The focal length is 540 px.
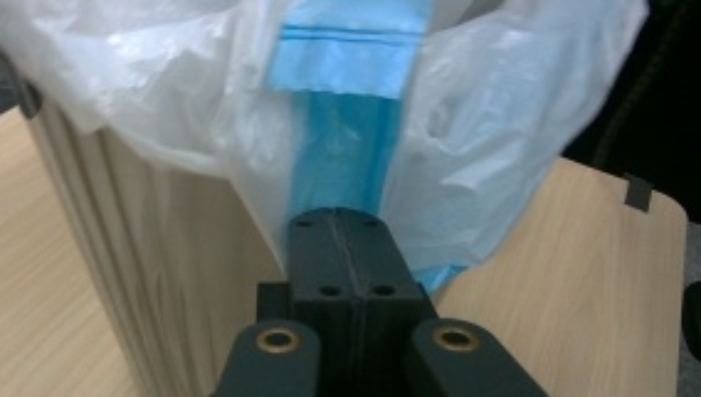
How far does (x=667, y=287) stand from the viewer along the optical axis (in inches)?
17.75

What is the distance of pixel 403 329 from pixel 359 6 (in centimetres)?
6.7

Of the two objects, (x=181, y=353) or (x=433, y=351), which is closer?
(x=433, y=351)

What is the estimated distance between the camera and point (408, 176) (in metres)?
0.133

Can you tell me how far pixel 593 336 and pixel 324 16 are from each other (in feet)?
1.186

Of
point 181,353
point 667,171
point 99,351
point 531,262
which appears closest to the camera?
point 181,353

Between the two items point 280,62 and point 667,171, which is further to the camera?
point 667,171

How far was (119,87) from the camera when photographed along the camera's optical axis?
0.348 ft

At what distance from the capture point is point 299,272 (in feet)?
0.292

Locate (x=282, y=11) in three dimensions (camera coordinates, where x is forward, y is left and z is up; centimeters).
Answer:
(11.7, 1.5, 4.1)

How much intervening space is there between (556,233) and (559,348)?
0.399 feet

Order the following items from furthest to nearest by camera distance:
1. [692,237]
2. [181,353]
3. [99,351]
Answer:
[692,237], [99,351], [181,353]

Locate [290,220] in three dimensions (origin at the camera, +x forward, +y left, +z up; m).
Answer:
(0.123, 0.014, -0.005)

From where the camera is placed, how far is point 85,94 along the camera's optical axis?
0.106 m

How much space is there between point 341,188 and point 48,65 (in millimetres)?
72

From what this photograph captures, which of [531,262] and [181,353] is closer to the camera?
[181,353]

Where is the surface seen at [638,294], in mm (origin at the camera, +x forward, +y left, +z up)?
(442, -223, -76)

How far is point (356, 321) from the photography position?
0.265 ft

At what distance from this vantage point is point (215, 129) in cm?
11.7

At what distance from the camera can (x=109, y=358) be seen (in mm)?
323

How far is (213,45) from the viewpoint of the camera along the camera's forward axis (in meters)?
0.111

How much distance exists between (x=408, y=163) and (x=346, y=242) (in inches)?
1.45

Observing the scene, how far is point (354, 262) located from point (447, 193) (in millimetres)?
52
